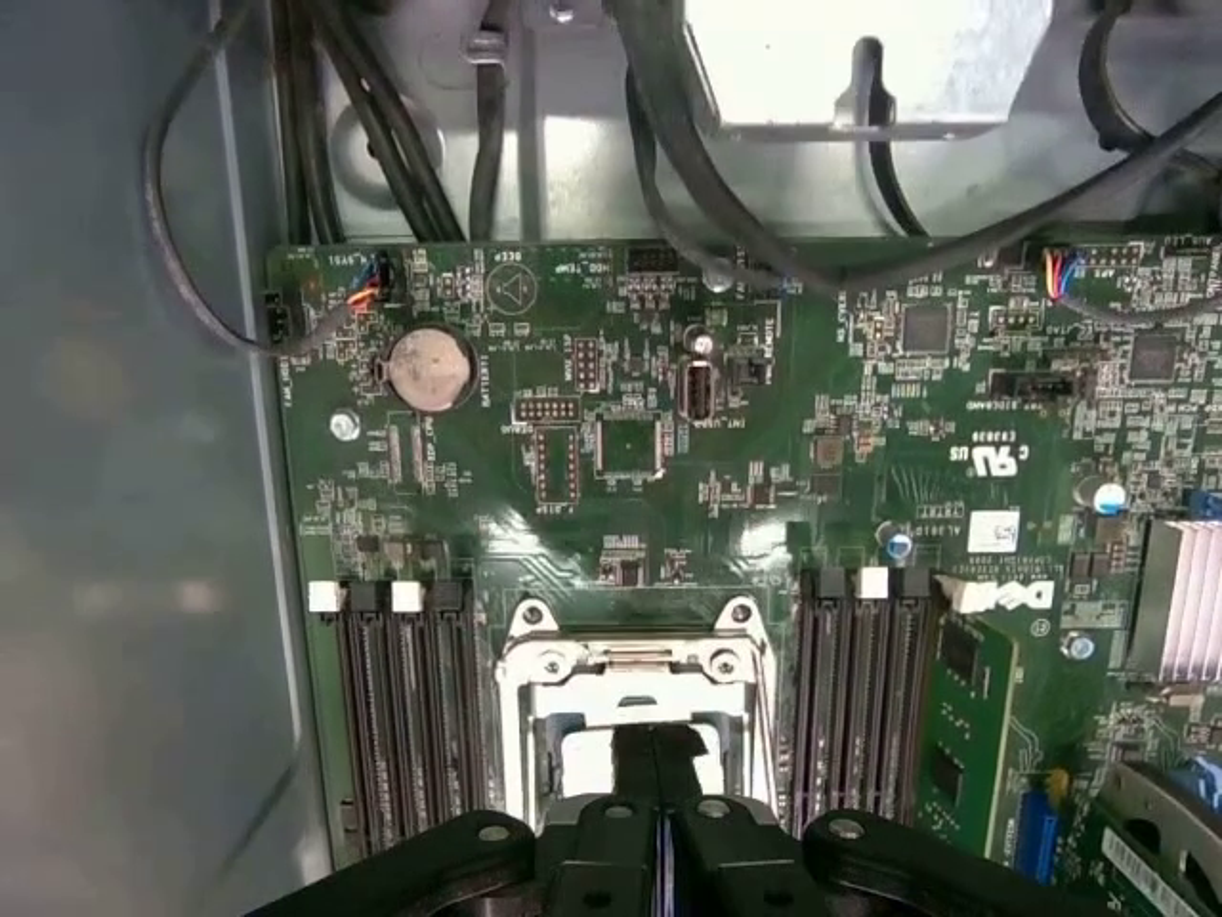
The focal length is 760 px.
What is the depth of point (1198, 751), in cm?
21.3
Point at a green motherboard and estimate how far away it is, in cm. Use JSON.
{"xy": [600, 430], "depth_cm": 19.3}
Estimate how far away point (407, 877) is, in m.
0.09
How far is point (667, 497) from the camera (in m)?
0.20
